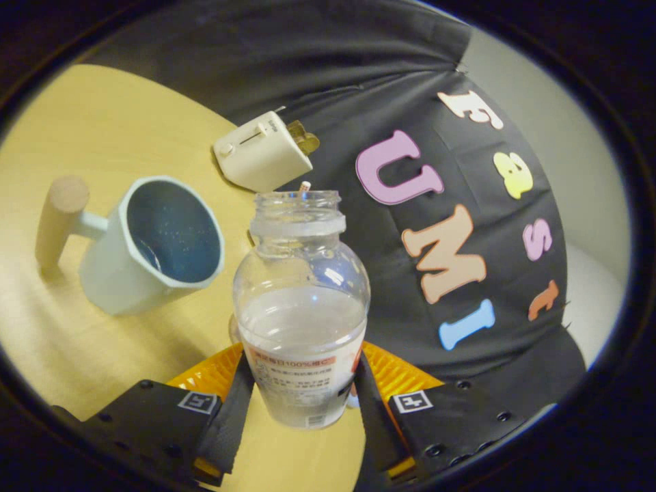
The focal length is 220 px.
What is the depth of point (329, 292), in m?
0.09
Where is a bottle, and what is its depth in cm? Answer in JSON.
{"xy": [302, 289], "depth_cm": 8.8}
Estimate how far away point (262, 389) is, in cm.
10.6
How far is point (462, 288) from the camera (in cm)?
72.6
